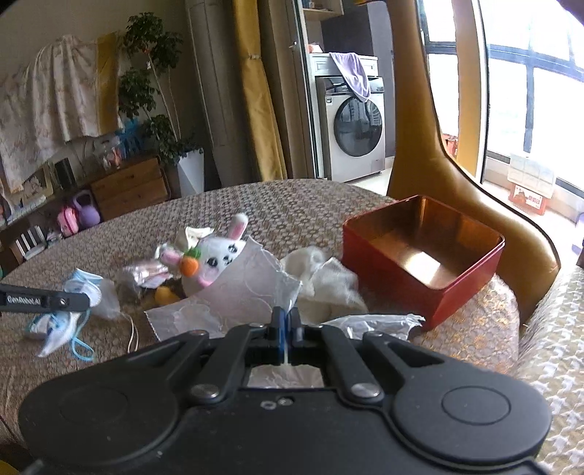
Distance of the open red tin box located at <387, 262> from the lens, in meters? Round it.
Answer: The camera is 0.29 meters from the open red tin box located at <387, 262>.
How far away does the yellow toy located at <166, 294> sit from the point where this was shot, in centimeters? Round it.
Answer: I'd estimate 35 centimeters.
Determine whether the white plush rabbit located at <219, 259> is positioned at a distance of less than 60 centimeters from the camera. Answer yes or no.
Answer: Yes.
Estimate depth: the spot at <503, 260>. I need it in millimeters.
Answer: 503 millimeters.
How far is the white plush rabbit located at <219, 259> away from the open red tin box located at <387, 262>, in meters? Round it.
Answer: It comes to 0.19 meters.
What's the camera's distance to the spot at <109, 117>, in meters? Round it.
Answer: 1.40 meters, roughly.
